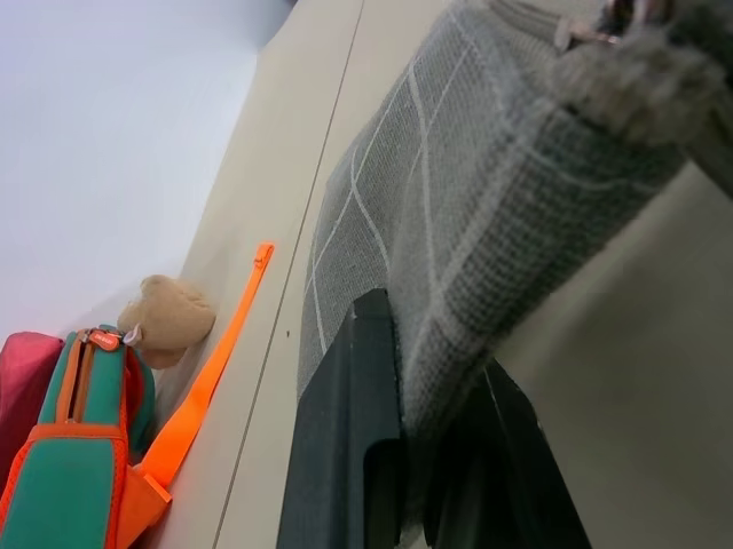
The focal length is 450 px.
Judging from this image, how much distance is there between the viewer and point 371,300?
3.12 inches

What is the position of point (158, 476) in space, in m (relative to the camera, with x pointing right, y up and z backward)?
(-0.132, -0.128, -0.288)

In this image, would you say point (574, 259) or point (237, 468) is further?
point (237, 468)

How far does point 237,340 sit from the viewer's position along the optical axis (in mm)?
303

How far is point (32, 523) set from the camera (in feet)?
0.80

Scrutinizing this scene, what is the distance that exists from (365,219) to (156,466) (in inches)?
10.15

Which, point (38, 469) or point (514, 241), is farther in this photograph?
point (38, 469)

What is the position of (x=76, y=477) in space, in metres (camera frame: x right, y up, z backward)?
(-0.168, -0.118, -0.262)

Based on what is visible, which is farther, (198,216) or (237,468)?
(198,216)

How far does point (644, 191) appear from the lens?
0.167 ft

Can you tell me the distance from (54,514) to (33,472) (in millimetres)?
27

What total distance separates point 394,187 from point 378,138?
0.02 metres

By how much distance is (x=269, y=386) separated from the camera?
0.783 ft

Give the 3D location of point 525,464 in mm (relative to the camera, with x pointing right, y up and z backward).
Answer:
(20, -24, -57)

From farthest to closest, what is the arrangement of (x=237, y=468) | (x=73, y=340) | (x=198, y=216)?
(x=198, y=216), (x=73, y=340), (x=237, y=468)

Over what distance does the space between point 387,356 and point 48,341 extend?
39.2 centimetres

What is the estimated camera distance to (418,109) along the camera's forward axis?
0.328ft

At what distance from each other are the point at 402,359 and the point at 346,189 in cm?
7.6

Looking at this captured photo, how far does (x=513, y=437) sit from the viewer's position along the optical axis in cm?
5.9

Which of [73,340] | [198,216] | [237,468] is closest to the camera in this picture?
[237,468]

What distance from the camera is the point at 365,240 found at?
115mm

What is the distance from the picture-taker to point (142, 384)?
1.237 feet

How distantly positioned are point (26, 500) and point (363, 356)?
283mm
